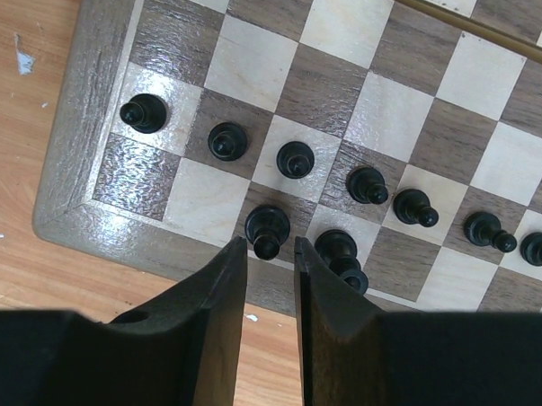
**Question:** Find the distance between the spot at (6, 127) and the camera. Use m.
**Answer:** Close to 0.186 metres.

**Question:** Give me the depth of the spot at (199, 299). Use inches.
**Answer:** I'd say 3.4 inches.

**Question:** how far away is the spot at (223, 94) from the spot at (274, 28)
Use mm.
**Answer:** Best guess: 33 millimetres.

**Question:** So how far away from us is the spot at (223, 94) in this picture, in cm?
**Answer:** I'd say 15.8 centimetres.

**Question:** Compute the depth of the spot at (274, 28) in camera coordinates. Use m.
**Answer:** Roughly 0.152 metres from the viewpoint.

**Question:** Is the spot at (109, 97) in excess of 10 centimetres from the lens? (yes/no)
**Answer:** Yes.

